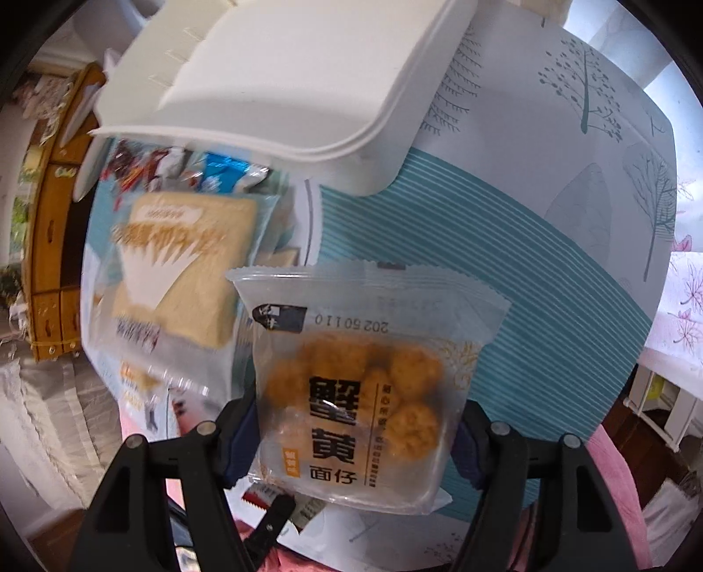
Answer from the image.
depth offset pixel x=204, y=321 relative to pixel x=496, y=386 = -2 cm
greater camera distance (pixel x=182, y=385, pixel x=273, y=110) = pixel x=273, y=110
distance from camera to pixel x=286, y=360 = 9 cm
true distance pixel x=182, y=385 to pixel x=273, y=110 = 19 cm
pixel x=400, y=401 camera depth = 8 cm
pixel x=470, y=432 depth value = 8 cm
